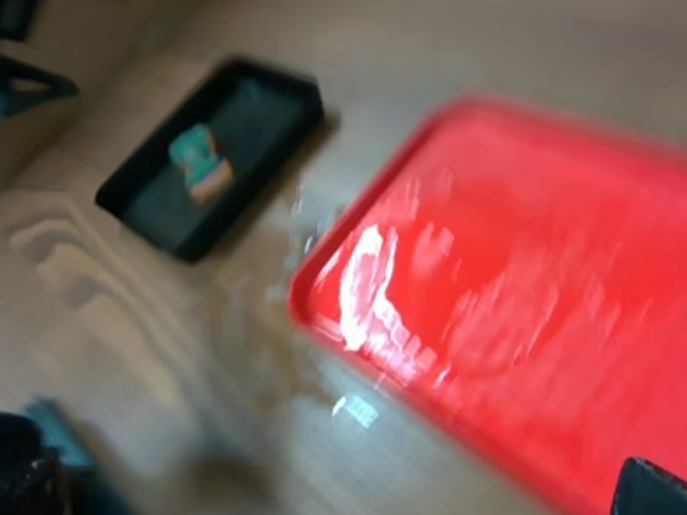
- Find the distance between the tray at pixel (609,328) and the camera.
- 43.7 centimeters
- Find the distance between point (423,83) and the camera.
- 66.3 centimeters
- Find the distance between point (617,48) and the camera.
- 59.2 centimeters
